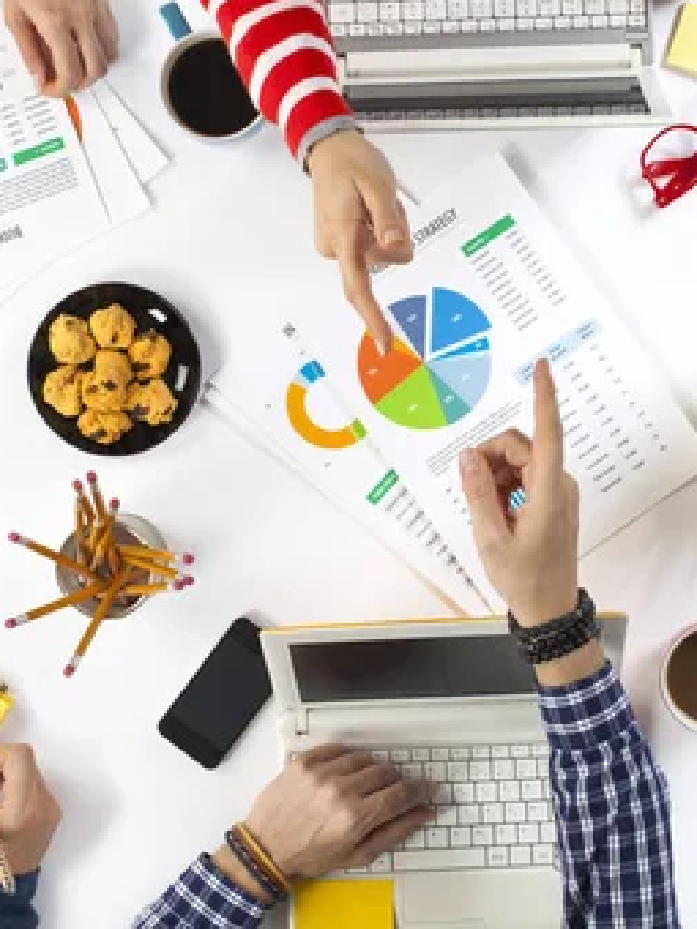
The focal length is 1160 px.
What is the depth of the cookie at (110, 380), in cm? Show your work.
Edge pixels: (105, 349), (105, 411)
True span ≈ 6.0 cm
Span in pixels = 411 − 349 = 62 px
Distance = focal length × true span ÷ span in pixels = 1160 × 6.0 ÷ 62 = 112.3 cm
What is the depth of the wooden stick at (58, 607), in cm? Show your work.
Edge pixels: (5, 623), (98, 592)
True span ≈ 9.4 cm
Span in pixels = √((98 − 5)² + (623 − 592)²) = 98 px
Distance = focal length × true span ÷ span in pixels = 1160 × 9.4 ÷ 98 = 111.3 cm
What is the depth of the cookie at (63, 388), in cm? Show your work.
Edge pixels: (65, 365), (66, 418)
True span ≈ 5.1 cm
Span in pixels = √((66 − 65)² + (418 − 365)²) = 53 px
Distance = focal length × true span ÷ span in pixels = 1160 × 5.1 ÷ 53 = 111.6 cm
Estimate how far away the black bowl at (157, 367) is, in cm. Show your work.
Edge pixels: (27, 371), (203, 372)
True span ≈ 17.5 cm
Span in pixels = √((203 − 27)² + (372 − 371)²) = 176 px
Distance = focal length × true span ÷ span in pixels = 1160 × 17.5 ÷ 176 = 115.3 cm
